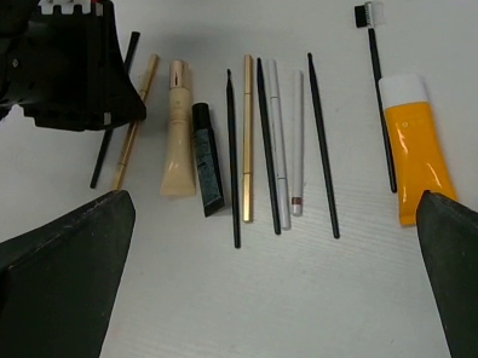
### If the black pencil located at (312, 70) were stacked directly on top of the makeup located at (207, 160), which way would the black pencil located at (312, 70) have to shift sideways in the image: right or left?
Left.

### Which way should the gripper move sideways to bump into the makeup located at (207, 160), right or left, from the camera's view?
Left.

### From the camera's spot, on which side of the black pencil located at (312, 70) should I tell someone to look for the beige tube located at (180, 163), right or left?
Left.

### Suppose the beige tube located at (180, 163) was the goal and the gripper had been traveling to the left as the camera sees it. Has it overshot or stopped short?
Stopped short.

